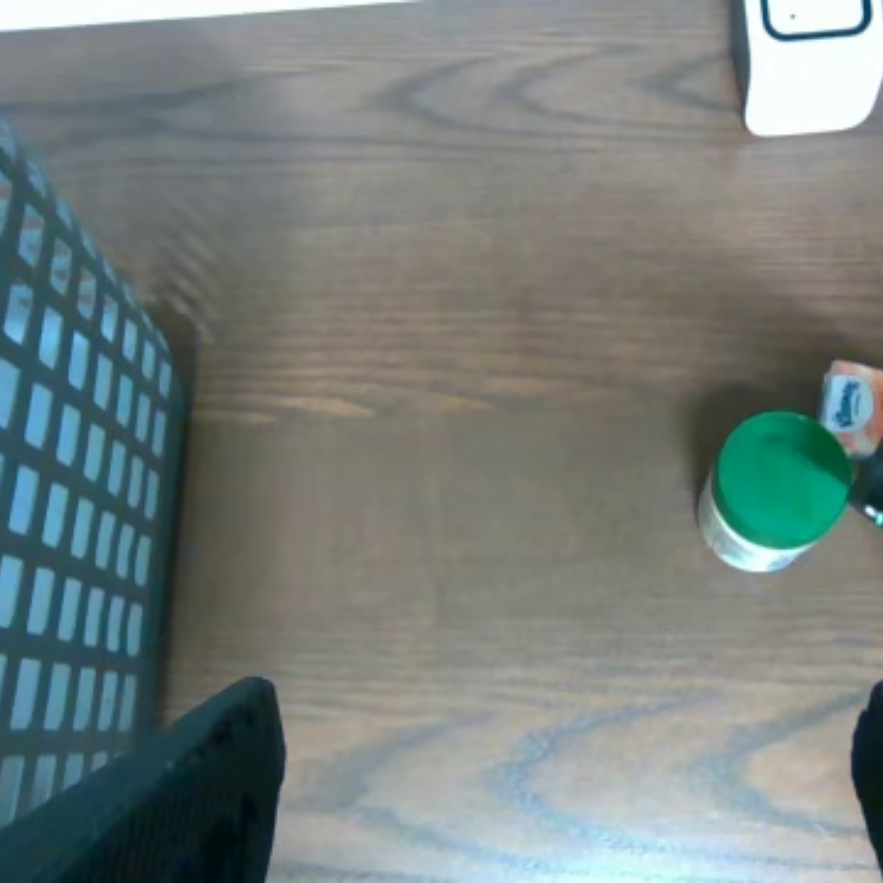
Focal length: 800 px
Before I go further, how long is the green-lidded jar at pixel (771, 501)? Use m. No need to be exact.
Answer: I'd guess 0.09 m.
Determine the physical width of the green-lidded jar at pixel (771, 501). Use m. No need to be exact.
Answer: It measures about 0.06 m.
